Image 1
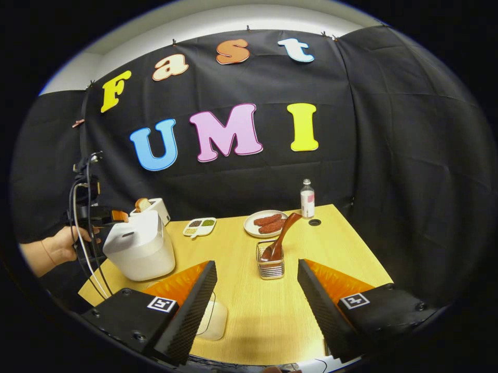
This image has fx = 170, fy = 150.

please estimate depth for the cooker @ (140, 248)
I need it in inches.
15.3 in
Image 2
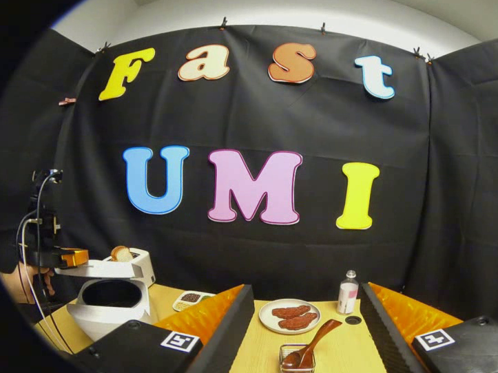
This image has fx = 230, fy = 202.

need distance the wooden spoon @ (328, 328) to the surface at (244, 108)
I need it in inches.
33.5 in
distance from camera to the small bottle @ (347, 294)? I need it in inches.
22.1 in
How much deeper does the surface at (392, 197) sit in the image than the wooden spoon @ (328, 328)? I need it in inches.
16.3 in
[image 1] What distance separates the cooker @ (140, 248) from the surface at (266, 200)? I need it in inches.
28.2 in
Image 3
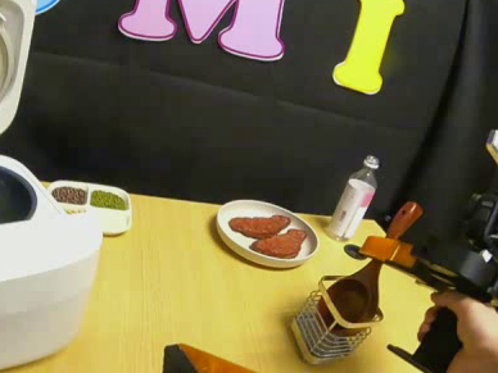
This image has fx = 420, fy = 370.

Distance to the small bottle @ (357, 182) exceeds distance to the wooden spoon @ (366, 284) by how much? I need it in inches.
13.2 in
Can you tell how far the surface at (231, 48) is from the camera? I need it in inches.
32.0 in
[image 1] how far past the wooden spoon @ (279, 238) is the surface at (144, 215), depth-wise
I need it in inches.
6.1 in
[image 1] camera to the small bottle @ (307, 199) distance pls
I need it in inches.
26.4 in
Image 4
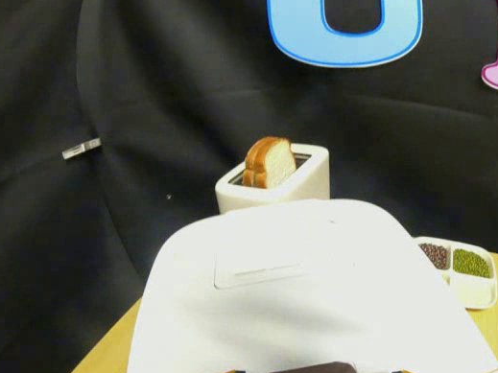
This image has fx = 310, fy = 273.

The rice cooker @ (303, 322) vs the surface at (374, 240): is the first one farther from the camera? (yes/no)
No
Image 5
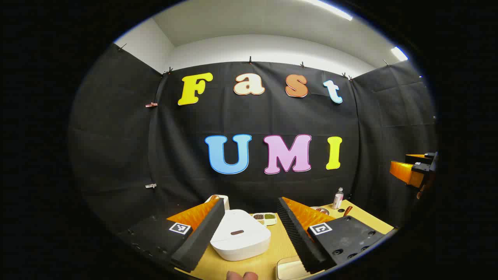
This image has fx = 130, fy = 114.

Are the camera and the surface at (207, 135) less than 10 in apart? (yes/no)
No
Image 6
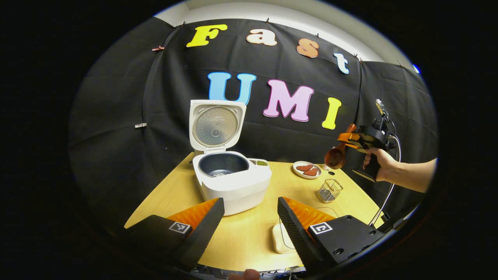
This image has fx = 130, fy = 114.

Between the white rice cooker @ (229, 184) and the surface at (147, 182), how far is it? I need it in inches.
35.9 in
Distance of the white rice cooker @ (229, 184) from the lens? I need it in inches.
12.7 in
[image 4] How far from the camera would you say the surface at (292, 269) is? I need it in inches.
8.6 in
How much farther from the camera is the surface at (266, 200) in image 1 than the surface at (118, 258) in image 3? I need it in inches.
13.6 in
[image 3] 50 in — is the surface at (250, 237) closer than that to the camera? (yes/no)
Yes
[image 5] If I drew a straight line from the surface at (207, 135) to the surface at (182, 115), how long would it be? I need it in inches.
11.3 in
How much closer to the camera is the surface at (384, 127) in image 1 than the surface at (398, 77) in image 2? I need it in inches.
6.4 in
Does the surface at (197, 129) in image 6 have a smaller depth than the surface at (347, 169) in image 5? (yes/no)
Yes
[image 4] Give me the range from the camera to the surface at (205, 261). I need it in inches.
9.8 in
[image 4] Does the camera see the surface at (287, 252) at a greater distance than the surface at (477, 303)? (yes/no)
No
